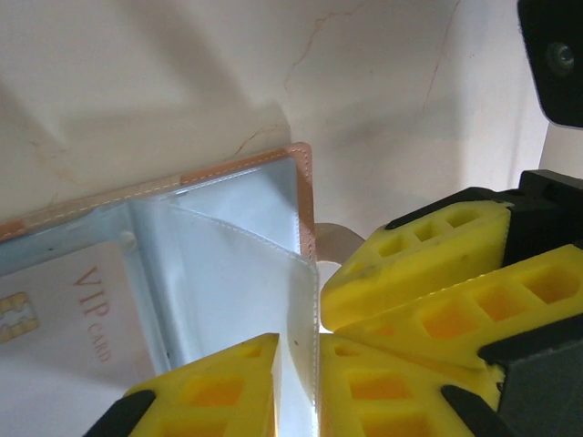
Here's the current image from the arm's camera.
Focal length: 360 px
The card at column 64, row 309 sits 9.6 centimetres from the camera.
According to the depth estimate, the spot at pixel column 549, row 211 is 10.7 centimetres from the camera.
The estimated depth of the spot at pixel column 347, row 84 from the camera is 16.1 centimetres.
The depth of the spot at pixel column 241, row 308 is 13.3 centimetres.
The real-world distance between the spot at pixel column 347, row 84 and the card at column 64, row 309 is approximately 13.8 centimetres.
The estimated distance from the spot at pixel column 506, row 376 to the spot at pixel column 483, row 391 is 0.5 centimetres.
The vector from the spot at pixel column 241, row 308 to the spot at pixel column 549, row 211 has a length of 10.6 centimetres.
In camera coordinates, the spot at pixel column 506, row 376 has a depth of 6.5 centimetres.
